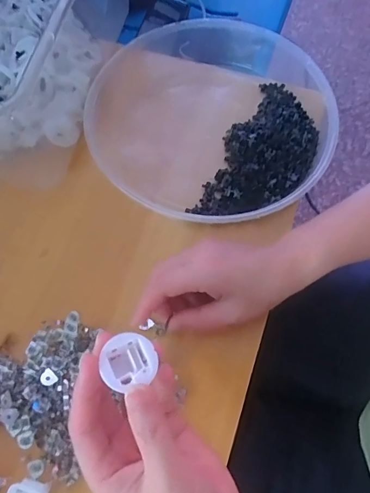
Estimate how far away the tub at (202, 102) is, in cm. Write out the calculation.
Endpoints: (83, 121), (339, 121)
Actual span ≈ 25.4 cm
Span in pixels = 339 - 83 = 256 px
Focal length ≈ 400 px
Distance = focal length · actual span / span in pixels = 400 · 25.4 / 256 = 39.7 cm
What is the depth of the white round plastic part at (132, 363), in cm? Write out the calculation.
Endpoints: (125, 332), (125, 394)
Actual span ≈ 3.6 cm
Span in pixels = 394 - 332 = 62 px
Distance = focal length · actual span / span in pixels = 400 · 3.6 / 62 = 23.2 cm
